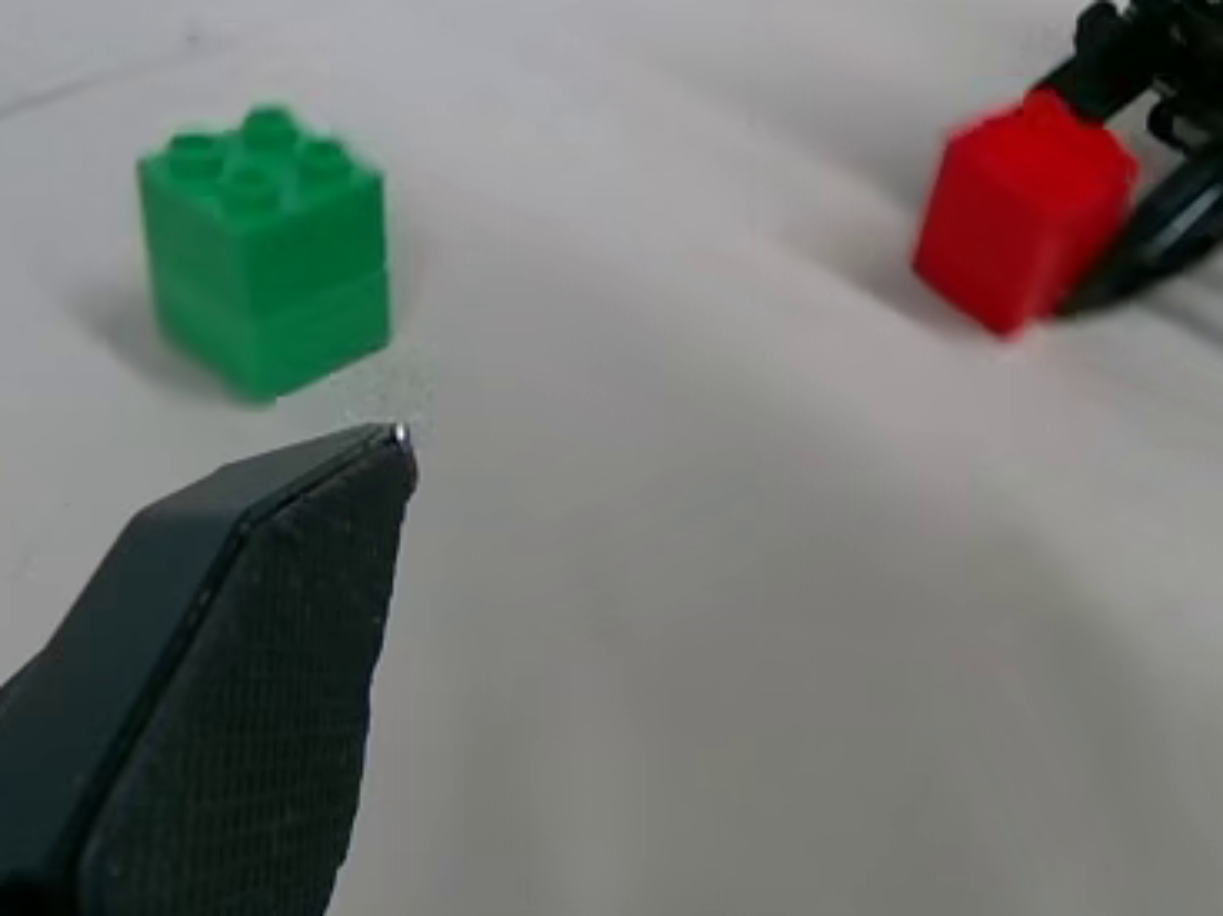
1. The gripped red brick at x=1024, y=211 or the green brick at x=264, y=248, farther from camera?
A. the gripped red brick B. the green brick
A
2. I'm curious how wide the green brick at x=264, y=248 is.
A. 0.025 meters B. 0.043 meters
B
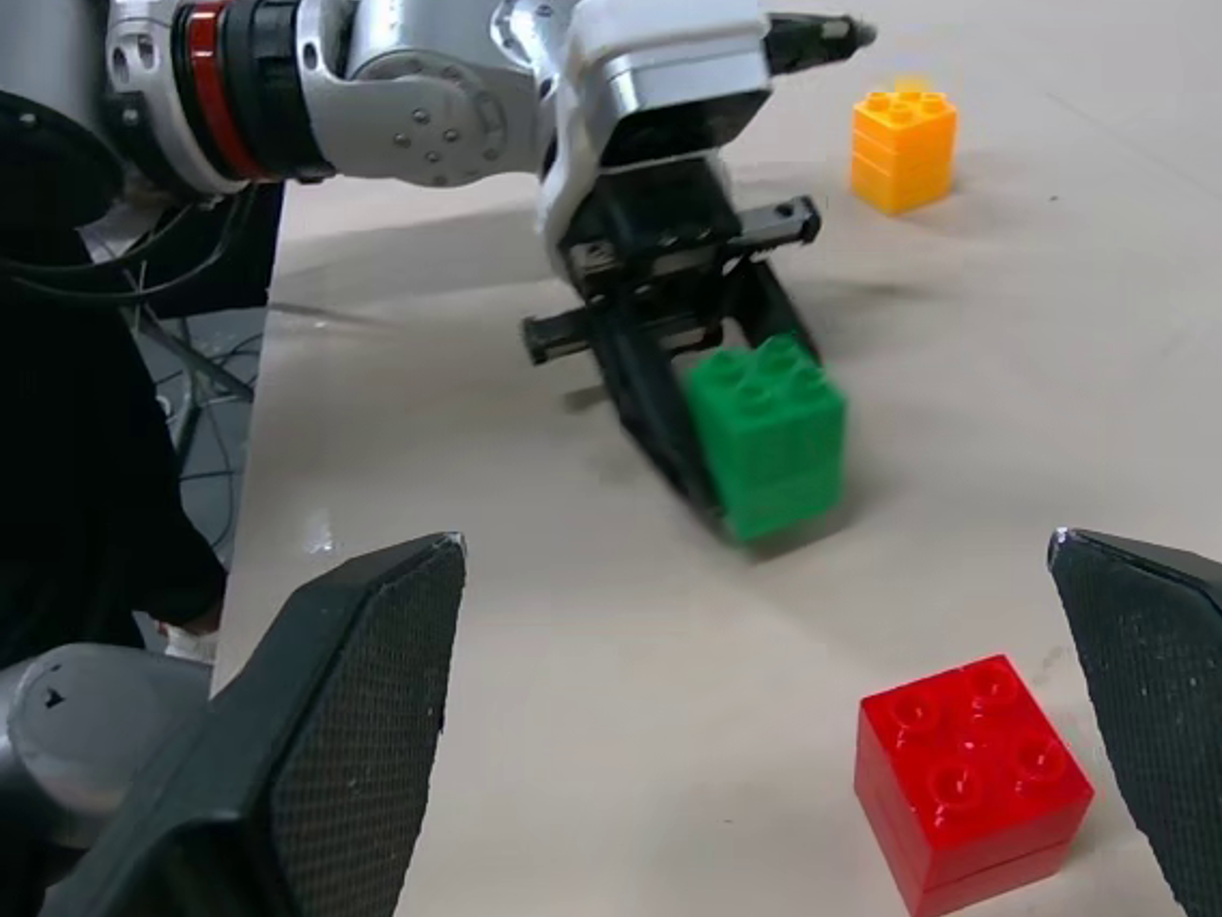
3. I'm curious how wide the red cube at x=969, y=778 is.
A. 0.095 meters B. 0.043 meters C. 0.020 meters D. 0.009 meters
B
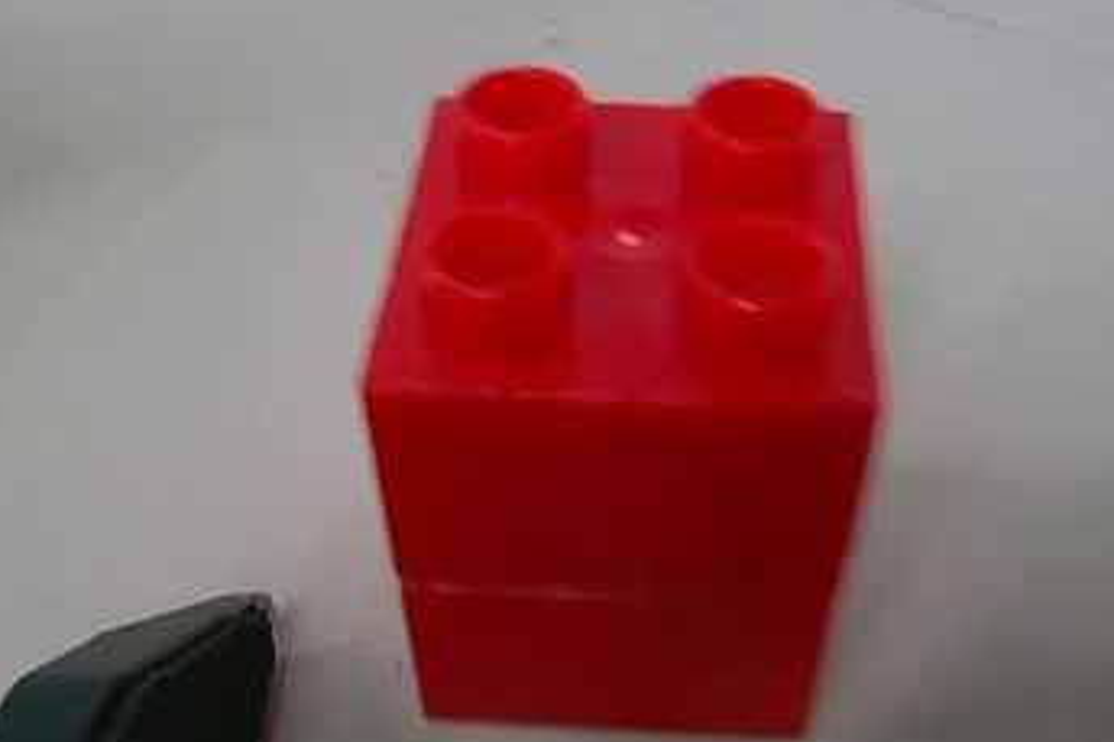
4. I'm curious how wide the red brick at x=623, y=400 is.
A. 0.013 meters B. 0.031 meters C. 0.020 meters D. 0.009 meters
B
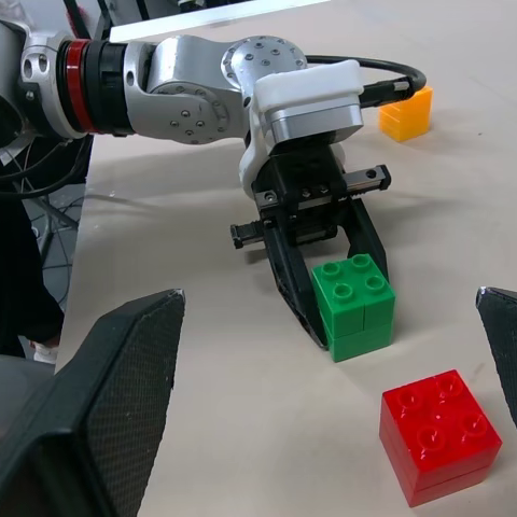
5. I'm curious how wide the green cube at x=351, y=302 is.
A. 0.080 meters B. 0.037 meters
B
